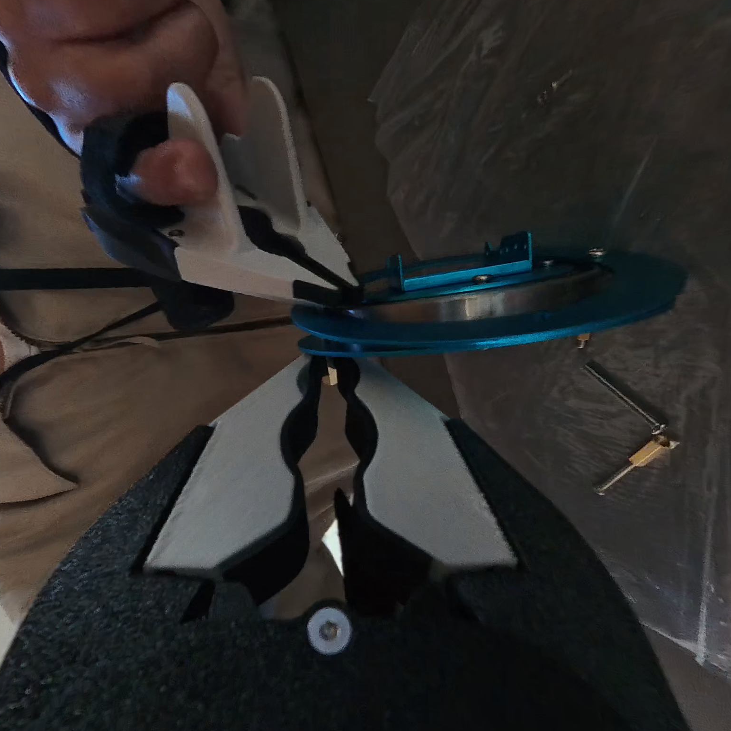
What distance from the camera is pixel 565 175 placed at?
162 millimetres

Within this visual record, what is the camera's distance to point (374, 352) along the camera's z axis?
10.1cm

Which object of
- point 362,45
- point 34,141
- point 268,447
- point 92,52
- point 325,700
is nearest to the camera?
point 325,700

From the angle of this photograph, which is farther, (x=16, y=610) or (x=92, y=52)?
(x=16, y=610)

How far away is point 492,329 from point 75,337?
31.5 centimetres

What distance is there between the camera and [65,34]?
0.12m

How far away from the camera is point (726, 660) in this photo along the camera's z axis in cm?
16.4

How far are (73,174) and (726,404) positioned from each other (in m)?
0.40

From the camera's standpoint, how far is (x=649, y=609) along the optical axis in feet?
0.61

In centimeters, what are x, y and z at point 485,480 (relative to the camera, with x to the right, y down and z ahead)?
(2.4, 2.4, 8.0)

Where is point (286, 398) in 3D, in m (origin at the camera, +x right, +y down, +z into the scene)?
(-0.022, 0.009, 0.101)

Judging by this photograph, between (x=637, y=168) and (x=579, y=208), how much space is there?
0.02 meters

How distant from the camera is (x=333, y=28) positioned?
255 millimetres

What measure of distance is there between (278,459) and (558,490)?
0.605 ft

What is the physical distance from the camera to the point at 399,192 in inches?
9.73

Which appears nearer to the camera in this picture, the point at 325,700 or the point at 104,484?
the point at 325,700

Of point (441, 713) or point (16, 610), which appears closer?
point (441, 713)

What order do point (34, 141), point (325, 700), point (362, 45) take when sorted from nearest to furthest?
1. point (325, 700)
2. point (362, 45)
3. point (34, 141)

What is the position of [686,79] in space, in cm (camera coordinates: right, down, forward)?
(9.3, -8.3, 12.6)

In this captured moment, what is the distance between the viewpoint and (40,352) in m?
0.26

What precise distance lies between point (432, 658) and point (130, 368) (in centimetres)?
32.3

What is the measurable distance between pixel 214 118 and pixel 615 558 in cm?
26.9

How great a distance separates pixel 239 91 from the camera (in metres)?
0.15
